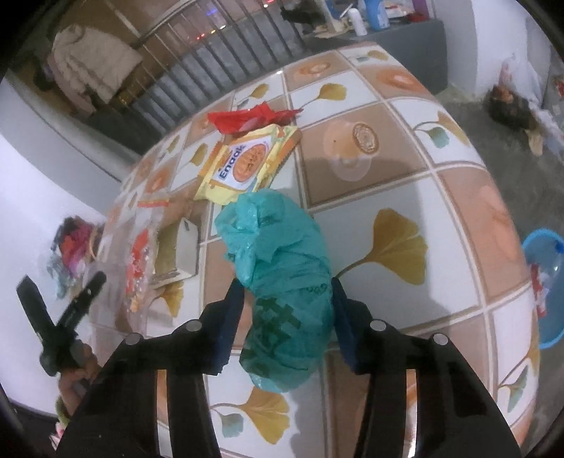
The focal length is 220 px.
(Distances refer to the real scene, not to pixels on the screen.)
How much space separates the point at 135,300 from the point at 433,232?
0.789 ft

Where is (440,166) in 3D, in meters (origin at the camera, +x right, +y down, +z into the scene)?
(0.109, -0.048, 0.123)

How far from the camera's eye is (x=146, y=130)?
1.861 m

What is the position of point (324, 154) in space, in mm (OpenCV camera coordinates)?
(31, -66, 176)

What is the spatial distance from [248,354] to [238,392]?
0.226 feet

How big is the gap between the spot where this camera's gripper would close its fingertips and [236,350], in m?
0.061

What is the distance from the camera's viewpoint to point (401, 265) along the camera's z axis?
4.51 inches

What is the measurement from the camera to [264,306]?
93 mm

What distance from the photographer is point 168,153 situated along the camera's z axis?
356mm

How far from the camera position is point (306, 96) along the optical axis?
0.231 m

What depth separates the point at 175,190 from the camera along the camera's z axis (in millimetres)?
271

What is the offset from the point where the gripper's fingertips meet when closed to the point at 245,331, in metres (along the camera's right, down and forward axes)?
(-0.031, 0.033, 0.011)

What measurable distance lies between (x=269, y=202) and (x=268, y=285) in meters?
0.046

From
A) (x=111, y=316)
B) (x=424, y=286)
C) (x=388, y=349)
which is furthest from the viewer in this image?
(x=111, y=316)

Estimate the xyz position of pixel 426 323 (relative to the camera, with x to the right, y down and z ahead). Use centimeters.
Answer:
(7.6, 5.0, 9.4)

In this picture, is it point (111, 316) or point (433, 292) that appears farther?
point (111, 316)

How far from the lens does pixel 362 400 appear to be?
90 millimetres

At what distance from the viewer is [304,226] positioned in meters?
0.115

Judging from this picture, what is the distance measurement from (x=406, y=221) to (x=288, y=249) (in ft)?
0.254

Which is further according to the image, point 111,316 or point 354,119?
point 111,316

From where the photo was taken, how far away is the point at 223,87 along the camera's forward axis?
175.8cm

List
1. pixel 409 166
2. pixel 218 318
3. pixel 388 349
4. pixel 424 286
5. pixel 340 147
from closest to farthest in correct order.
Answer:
pixel 388 349 < pixel 218 318 < pixel 424 286 < pixel 409 166 < pixel 340 147

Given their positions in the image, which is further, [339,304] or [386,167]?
[386,167]

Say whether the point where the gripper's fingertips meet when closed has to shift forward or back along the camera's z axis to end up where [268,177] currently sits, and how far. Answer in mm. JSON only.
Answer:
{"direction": "forward", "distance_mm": 51}

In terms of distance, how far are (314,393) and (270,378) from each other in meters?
0.043

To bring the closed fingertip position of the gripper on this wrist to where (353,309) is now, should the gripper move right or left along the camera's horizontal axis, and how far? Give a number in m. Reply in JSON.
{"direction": "right", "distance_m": 0.027}

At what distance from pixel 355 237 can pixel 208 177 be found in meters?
0.163
